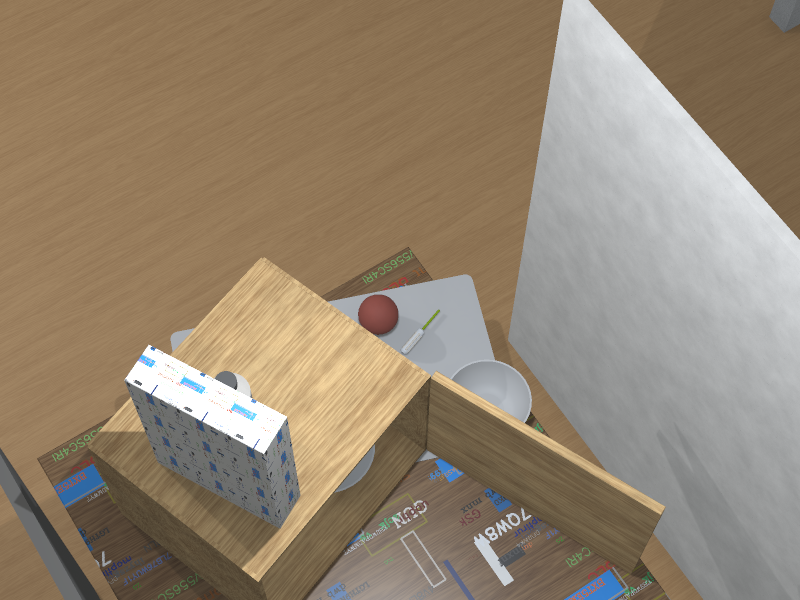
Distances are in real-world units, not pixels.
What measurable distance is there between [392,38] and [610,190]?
1.358 m

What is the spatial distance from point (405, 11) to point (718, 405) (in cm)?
158.1

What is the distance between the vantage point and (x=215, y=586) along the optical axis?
7.305 ft

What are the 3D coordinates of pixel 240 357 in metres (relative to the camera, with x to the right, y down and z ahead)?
(-0.228, 0.082, 2.100)

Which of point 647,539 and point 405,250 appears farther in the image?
point 405,250

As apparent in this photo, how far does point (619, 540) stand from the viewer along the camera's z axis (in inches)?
85.27

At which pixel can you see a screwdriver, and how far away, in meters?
(416, 336), 2.420 meters

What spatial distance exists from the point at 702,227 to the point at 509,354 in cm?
110.3

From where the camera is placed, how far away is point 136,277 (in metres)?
3.292

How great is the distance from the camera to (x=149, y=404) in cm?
180.5

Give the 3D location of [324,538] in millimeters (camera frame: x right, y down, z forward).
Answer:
(-117, 369, 2273)

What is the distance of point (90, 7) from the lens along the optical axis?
362.8 centimetres

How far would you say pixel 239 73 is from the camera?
11.617 feet

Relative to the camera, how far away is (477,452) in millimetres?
2218

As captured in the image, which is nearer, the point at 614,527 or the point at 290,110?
the point at 614,527

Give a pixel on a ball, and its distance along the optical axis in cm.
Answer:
(378, 314), 238.3 cm

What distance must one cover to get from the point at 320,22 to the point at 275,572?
68.85 inches

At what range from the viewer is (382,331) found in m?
2.399

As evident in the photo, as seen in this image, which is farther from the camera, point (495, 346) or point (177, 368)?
point (495, 346)
